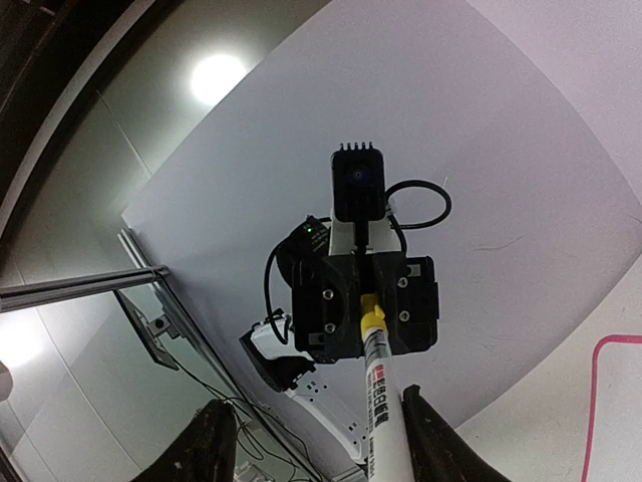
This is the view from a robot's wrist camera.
Q1. Has point x=195, y=30 got more than 0.7 meters of space between it and the camera? Reply YES or NO.
A1. YES.

Q2. Estimate the distance that separates point x=111, y=41 and point x=349, y=398. [m]
A2. 1.80 meters.

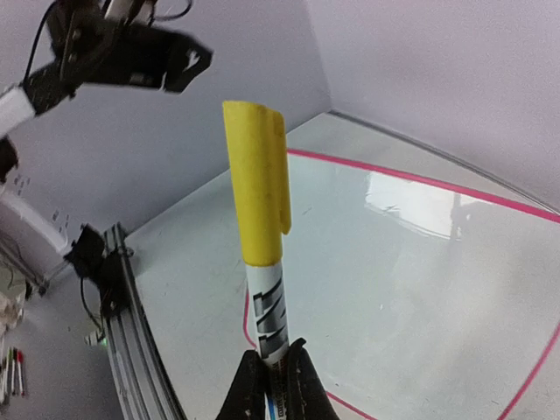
Q3. Has point x=506, y=320 got more than 0.1 meters of space between it and the camera? Reply YES or NO.
A3. YES.

Q4. Estimate the distance that separates point x=159, y=227 and point x=135, y=125. [m]
A4. 0.27 meters.

